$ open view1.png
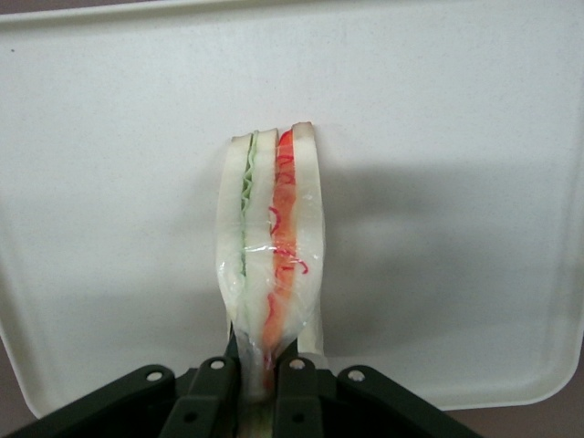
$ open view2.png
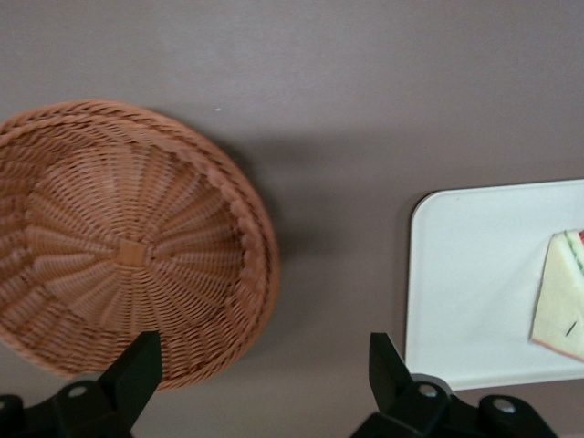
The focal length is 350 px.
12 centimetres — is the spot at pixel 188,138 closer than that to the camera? No
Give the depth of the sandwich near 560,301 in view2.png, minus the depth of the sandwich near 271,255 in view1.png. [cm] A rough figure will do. 24 centimetres
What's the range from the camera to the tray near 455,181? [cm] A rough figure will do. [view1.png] 21 centimetres
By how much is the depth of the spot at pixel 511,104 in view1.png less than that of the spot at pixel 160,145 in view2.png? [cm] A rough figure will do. 12 centimetres
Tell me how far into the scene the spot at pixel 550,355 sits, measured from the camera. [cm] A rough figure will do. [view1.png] 24 centimetres
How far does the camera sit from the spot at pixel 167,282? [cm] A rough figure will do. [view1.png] 23 centimetres
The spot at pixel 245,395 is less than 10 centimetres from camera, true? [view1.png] No
